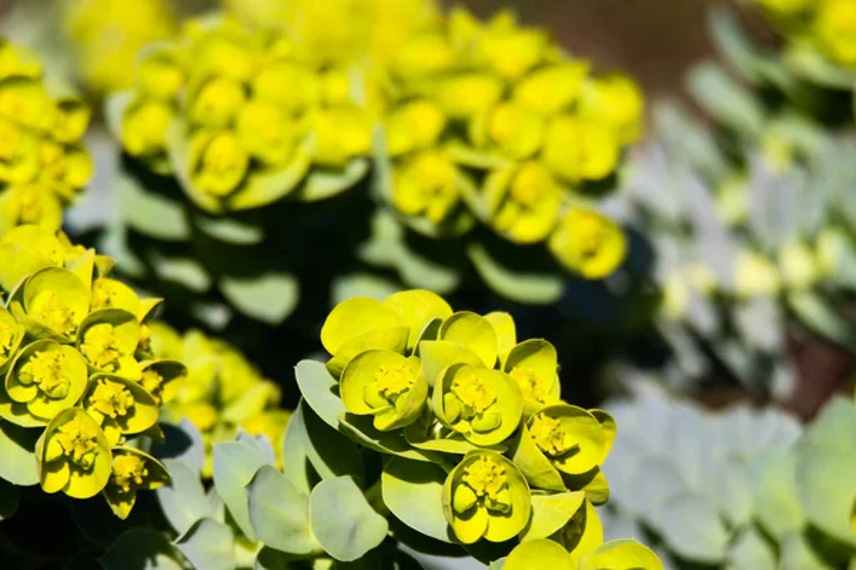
The range from the camera to the flower cluster located at (472, 421) is 8.8 inches.
The width of the yellow flower located at (588, 244) is 0.5 inches.
The 3D distance between the yellow flower located at (588, 244) and the flower head center located at (77, 443) comes to 5.6 inches.
In this image, the depth of the flower head center located at (77, 443) is roughly 8.8 inches.
At full length, the flower cluster located at (472, 421) measures close to 2.3 inches.
